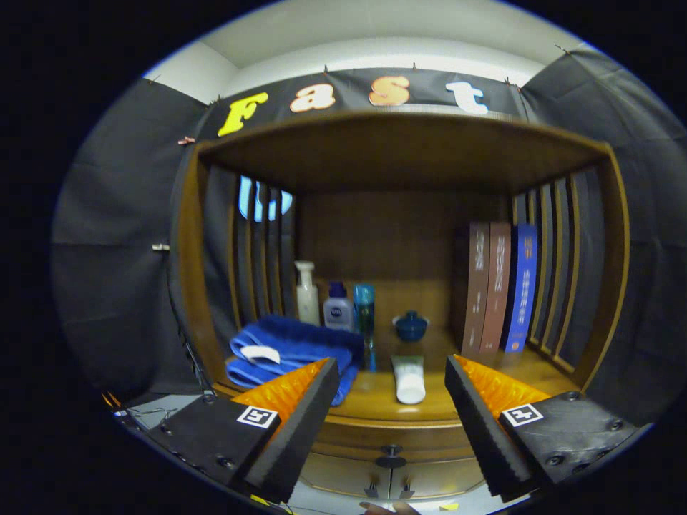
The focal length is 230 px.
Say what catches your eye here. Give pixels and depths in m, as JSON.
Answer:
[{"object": "wooden countertop", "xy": [423, 408], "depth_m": 0.221}, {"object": "white pump bottle", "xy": [306, 291], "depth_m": 0.461}, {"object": "small blue lidded jar", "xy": [411, 325], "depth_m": 0.418}, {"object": "folded blue towel", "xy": [294, 350], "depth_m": 0.304}, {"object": "white tube", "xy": [408, 379], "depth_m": 0.254}, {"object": "teal bottle", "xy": [363, 307], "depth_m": 0.423}]

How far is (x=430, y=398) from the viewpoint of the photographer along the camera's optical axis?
0.782 feet

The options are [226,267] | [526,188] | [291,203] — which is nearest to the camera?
[526,188]

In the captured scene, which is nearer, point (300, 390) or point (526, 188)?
point (300, 390)

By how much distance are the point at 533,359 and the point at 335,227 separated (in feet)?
1.788

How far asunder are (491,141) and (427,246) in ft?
1.127

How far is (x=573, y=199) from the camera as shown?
217 mm

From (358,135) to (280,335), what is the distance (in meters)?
0.342

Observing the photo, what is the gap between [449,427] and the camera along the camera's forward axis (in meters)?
0.175

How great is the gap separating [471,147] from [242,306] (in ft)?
1.459

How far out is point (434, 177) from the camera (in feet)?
1.302

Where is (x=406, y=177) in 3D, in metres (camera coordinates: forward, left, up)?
(0.408, -0.113, 0.176)

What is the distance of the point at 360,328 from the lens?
1.416ft

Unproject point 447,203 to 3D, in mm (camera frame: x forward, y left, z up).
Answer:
(504, -241, 151)

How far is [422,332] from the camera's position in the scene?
1.390 feet

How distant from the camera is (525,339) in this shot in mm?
329

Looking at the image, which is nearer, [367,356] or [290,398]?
[290,398]

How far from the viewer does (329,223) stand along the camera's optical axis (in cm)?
58.4
